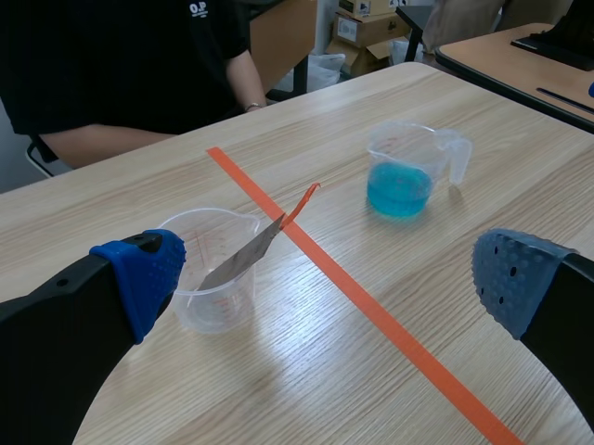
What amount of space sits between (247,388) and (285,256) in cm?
14.8

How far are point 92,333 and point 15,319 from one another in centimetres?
1.9

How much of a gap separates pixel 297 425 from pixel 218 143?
0.41 m

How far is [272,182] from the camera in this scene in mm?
496

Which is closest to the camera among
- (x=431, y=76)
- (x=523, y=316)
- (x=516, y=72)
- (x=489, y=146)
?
(x=523, y=316)

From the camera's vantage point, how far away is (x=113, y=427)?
0.28m

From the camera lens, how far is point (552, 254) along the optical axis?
3.13 inches

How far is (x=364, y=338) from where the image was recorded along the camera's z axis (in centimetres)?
33.9

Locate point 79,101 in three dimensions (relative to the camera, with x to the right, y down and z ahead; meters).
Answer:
(-0.353, -0.207, 0.579)

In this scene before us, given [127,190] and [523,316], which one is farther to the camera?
[127,190]

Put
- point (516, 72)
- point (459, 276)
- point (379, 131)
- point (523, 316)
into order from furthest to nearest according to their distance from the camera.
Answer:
point (516, 72) > point (379, 131) > point (459, 276) > point (523, 316)

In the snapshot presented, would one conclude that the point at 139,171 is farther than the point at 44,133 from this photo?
No

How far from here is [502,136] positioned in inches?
23.46

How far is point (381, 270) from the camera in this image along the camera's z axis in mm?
395

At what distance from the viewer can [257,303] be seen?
36.3cm

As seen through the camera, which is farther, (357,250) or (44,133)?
(44,133)

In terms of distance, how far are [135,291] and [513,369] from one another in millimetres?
345

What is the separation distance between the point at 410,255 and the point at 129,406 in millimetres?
310

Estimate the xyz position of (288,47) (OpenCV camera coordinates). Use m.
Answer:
(-0.047, -0.782, 1.553)

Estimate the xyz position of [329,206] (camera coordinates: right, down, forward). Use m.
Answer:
(0.038, -0.030, 0.465)

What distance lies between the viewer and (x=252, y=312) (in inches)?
13.99

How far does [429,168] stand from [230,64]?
0.61 m

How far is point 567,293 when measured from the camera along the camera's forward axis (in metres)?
0.08
